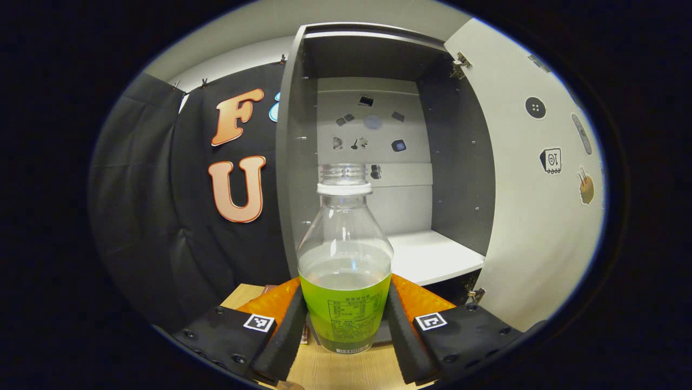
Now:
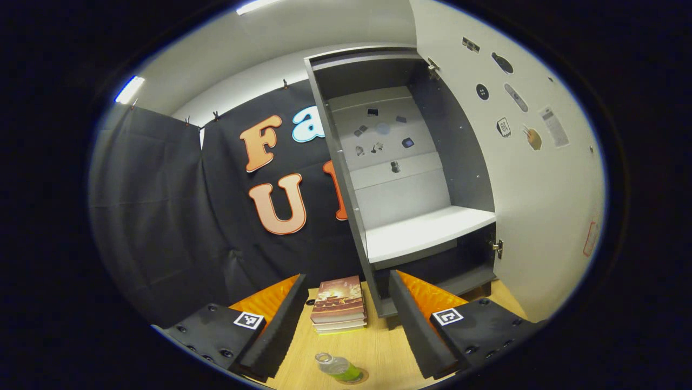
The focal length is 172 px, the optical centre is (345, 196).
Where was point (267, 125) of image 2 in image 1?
[247, 98]
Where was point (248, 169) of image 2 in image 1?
[214, 142]
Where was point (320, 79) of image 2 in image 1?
[312, 51]
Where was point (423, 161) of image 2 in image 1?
[411, 172]
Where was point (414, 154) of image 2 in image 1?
[403, 160]
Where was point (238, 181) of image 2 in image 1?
[202, 154]
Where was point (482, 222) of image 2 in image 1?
[466, 269]
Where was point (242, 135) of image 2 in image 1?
[219, 105]
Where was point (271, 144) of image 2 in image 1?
[244, 119]
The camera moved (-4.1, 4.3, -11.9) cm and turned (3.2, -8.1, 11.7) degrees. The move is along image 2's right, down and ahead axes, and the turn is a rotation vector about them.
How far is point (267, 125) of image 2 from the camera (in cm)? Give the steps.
In image 1: (247, 98)
Lens distortion: too large to triangulate
Depth by eye ≈ 82.2 cm
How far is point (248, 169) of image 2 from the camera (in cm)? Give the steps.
In image 1: (214, 142)
Lens distortion: too large to triangulate
Depth by eye ≈ 81.3 cm
